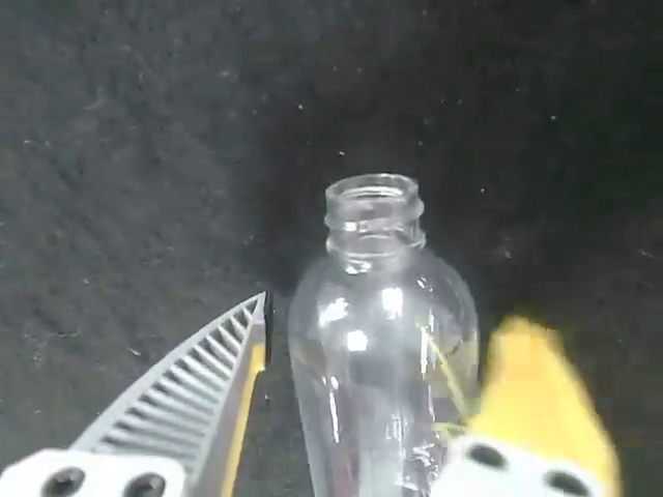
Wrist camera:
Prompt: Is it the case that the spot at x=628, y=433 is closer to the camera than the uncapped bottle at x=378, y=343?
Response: No.

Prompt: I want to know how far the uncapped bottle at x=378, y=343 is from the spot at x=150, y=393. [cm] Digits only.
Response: 4.9

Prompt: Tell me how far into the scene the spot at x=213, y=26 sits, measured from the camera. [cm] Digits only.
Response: 10.9

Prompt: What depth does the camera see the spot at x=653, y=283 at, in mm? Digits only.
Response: 119

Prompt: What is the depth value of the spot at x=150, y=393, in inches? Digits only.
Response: 3.7

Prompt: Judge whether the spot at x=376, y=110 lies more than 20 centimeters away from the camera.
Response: No.

